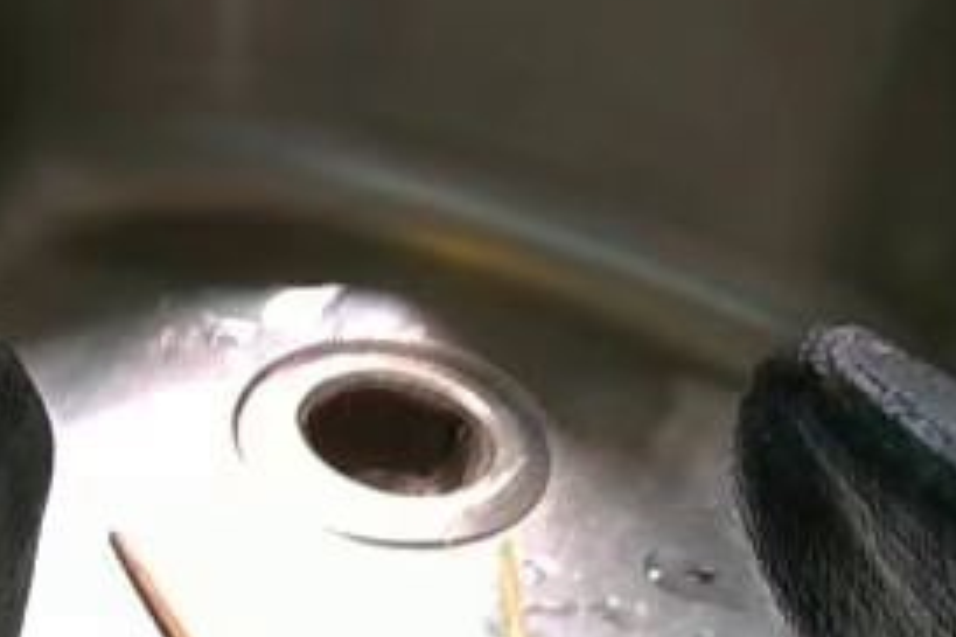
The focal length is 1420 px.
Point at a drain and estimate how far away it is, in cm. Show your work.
Position in the image: (393, 435)
Endpoints: (236, 444), (544, 444)
Span in the image = 544 - 236 = 308 px
Actual span ≈ 10.3 cm
Distance from the camera = focal length · actual span / span in the image = 1420 · 10.3 / 308 = 47.5 cm
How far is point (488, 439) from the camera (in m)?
0.476
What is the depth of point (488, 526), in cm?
44.2
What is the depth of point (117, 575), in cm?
42.0
